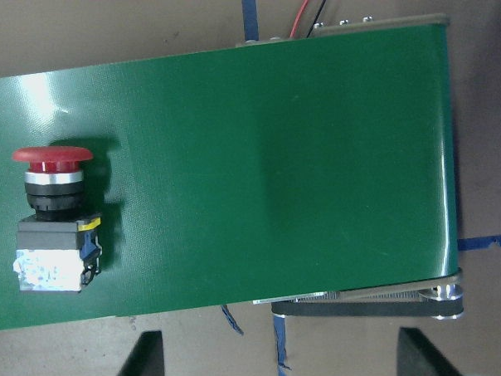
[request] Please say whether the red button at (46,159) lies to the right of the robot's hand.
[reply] No.
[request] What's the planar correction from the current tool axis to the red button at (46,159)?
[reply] Left by 12.2 centimeters; up by 7.5 centimeters.
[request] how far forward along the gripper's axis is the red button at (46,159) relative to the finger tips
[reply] 5.5 centimeters.
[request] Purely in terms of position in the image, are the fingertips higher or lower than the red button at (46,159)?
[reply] Lower.
